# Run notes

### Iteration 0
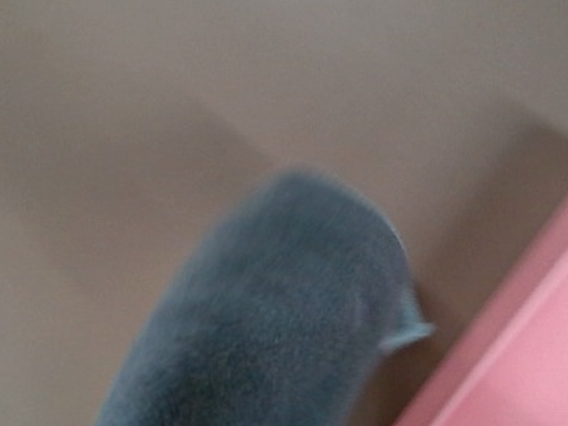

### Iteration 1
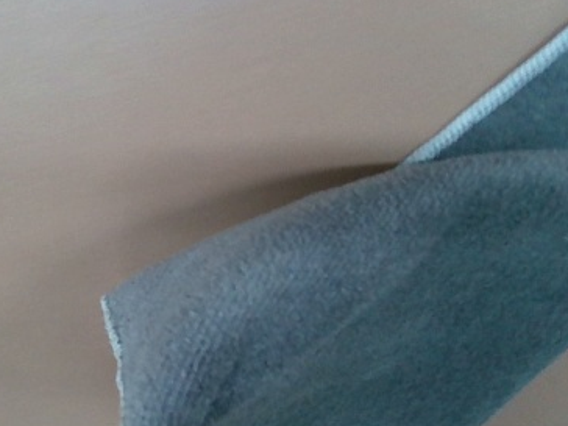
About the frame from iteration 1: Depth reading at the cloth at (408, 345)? I'd estimate 240 millimetres.
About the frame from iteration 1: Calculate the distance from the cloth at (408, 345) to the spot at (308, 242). Straight line: 80 millimetres.
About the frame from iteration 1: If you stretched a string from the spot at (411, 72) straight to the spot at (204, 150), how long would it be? About 82 millimetres apart.
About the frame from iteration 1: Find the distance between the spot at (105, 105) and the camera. Around 229 millimetres.
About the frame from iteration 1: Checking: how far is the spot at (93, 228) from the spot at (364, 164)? 111 millimetres
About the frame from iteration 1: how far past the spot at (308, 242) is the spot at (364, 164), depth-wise That's about 57 millimetres.
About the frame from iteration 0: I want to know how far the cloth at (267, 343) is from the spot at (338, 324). approx 28 millimetres
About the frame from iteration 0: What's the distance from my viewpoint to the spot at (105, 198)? Looks like 530 millimetres.
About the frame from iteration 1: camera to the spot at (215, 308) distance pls The depth is 162 millimetres.
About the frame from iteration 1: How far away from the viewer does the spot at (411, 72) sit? About 237 millimetres from the camera.
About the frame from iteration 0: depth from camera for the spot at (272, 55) 493 millimetres from the camera.
